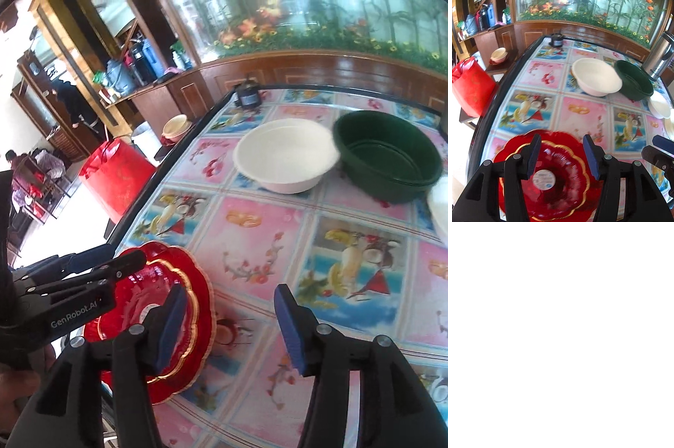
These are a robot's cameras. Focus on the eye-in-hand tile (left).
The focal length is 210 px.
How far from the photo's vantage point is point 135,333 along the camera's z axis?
0.071 meters

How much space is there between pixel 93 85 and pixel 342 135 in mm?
2148

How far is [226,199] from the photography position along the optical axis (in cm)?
32.0

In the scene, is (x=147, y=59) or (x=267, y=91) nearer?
(x=267, y=91)

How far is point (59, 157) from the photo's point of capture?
123.46 inches

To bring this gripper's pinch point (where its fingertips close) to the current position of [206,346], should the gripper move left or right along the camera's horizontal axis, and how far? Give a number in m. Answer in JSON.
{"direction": "left", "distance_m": 0.021}

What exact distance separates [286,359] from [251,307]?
0.070 metres

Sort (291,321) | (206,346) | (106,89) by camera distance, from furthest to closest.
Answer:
1. (106,89)
2. (206,346)
3. (291,321)

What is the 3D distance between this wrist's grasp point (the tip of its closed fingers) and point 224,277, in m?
0.128

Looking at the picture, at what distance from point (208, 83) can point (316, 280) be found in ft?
4.683

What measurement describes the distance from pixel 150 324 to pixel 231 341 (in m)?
0.156

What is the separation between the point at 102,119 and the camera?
1833mm

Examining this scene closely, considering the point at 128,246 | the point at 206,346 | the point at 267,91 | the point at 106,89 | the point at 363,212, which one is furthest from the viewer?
the point at 106,89

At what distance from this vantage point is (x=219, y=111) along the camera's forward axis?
20.27 inches

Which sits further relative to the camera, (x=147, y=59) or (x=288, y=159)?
(x=147, y=59)

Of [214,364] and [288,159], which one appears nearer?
[214,364]

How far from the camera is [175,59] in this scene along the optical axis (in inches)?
42.99

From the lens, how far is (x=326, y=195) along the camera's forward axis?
0.265 meters

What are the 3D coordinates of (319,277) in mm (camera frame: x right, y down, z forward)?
(106, 59, 212)

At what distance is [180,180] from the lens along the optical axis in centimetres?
39.0

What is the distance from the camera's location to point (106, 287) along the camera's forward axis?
0.338 feet

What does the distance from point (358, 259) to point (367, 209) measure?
0.246 ft

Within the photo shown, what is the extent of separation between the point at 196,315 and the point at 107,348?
0.148m

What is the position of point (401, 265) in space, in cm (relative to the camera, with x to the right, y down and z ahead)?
(20.4, 4.6, 17.8)

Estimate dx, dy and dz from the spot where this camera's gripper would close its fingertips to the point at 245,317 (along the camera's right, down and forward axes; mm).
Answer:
(18, 61, 89)

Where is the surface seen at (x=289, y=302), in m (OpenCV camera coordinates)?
(0.032, 0.038, 0.094)

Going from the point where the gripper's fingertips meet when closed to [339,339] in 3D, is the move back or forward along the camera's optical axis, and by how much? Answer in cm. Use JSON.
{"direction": "back", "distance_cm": 6.3}
